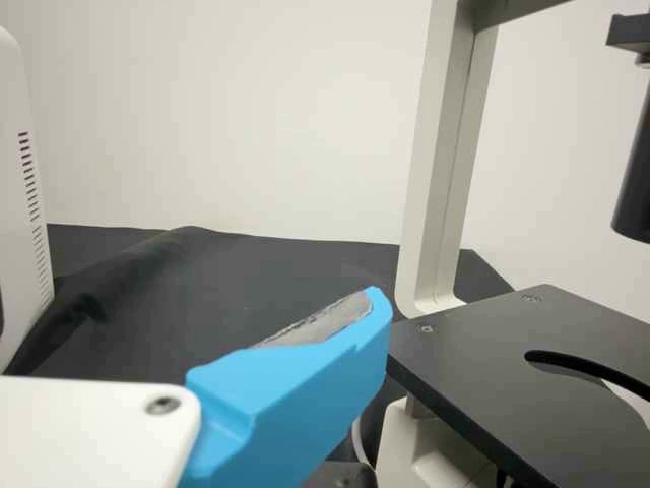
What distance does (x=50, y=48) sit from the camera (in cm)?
111.1

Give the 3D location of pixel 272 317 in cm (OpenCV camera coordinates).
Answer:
(-8.6, 12.2, 72.0)

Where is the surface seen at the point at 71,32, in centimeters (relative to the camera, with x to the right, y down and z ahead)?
(-62.2, -51.6, 109.6)

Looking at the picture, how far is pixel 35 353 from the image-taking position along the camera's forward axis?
532 mm

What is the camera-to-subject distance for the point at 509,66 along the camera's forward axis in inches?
40.36

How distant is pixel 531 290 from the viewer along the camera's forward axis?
1.146 feet

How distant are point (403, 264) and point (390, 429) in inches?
4.54

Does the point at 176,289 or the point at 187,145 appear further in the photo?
the point at 187,145

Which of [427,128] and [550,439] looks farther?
[427,128]

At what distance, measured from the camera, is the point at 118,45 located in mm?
1098

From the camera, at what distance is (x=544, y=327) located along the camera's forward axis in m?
0.290

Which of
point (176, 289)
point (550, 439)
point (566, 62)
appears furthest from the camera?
point (566, 62)

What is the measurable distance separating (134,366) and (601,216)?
1098mm

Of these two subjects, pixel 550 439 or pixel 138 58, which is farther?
pixel 138 58

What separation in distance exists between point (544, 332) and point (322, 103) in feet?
3.028

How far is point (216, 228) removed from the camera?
4.023 feet

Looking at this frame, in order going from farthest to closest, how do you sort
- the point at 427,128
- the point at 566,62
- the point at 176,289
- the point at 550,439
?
1. the point at 566,62
2. the point at 176,289
3. the point at 427,128
4. the point at 550,439

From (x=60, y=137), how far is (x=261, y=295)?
788mm

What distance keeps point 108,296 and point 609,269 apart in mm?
1162

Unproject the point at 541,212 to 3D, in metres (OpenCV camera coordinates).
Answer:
(0.543, -0.075, 1.121)

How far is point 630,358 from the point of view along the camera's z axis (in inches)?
10.22

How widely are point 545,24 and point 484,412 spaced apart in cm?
105.8

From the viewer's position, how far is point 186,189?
1.198 meters
